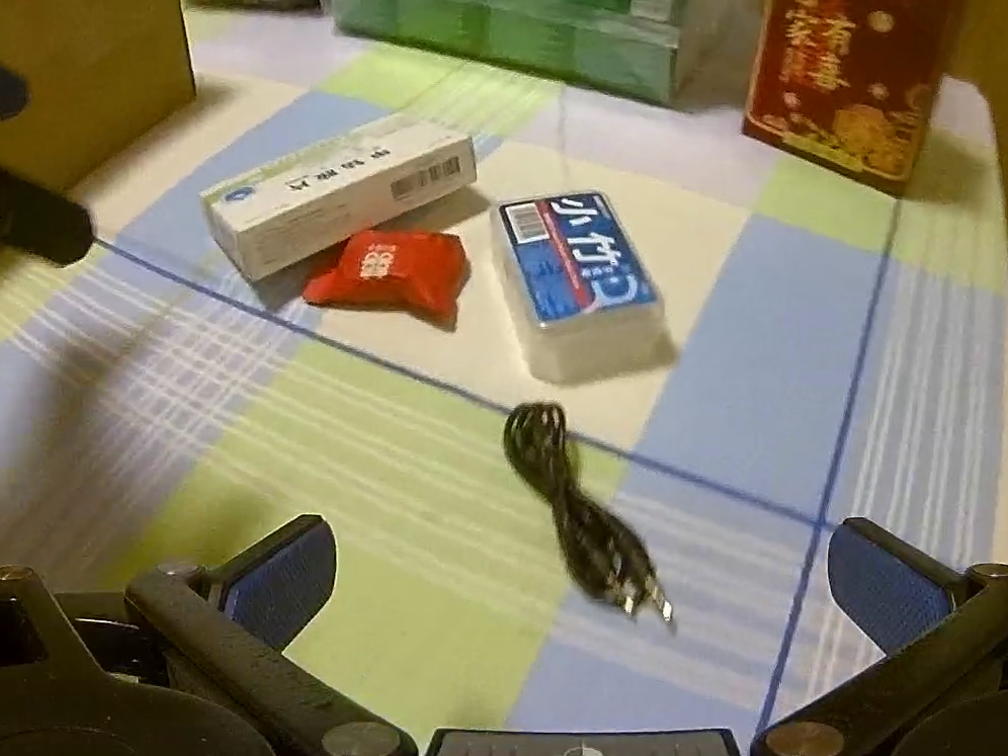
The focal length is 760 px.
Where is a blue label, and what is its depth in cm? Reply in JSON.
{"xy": [584, 280], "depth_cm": 30.0}
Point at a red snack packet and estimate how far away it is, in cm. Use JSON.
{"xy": [390, 270], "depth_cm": 31.5}
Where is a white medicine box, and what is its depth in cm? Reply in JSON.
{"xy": [343, 194], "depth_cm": 32.2}
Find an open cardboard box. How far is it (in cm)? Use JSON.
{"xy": [76, 46], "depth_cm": 33.5}
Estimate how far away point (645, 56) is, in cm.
43.9
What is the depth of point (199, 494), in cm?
25.3
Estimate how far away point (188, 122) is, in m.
0.425
